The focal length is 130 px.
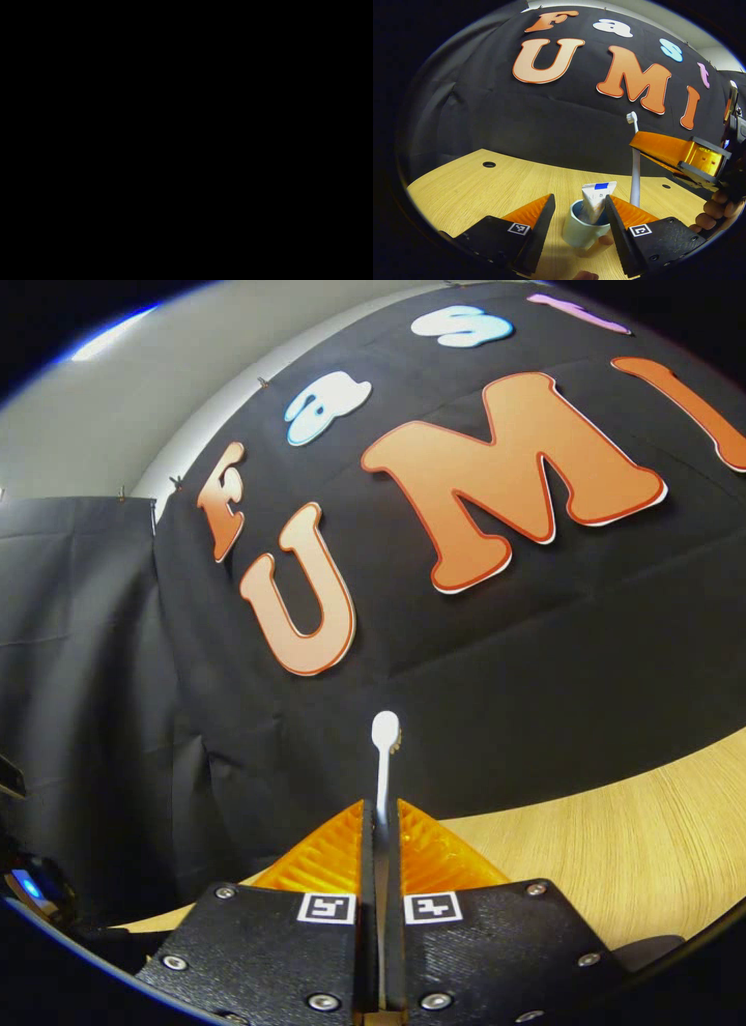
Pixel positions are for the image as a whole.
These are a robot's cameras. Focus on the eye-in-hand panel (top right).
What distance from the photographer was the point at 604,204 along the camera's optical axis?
0.414 ft

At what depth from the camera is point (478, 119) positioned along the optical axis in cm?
53.3

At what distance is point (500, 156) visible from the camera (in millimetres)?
525

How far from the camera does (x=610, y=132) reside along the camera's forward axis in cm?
49.5

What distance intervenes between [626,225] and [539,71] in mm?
591

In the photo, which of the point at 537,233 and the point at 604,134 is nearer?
the point at 537,233

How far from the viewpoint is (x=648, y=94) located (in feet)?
1.423

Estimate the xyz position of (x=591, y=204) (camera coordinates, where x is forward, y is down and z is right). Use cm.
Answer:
(12.7, 8.8, 3.6)

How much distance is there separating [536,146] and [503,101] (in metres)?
0.279

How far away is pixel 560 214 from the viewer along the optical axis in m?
0.240

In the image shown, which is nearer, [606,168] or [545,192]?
[545,192]

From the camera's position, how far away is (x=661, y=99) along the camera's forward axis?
42.9 centimetres

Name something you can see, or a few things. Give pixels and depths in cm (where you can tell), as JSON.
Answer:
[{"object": "cup", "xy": [578, 232]}, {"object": "toothbrush", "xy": [635, 182]}, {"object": "toothpaste", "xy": [595, 196], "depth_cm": 13.2}, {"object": "wooden desktop", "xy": [478, 190], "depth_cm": 25.0}]

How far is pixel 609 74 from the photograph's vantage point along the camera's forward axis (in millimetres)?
436

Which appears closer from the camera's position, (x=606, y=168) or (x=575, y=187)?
(x=575, y=187)

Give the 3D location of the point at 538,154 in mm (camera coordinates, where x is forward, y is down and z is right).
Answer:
(544, 72, -97)

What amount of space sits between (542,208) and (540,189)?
0.248 meters

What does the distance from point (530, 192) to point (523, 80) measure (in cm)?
49.1
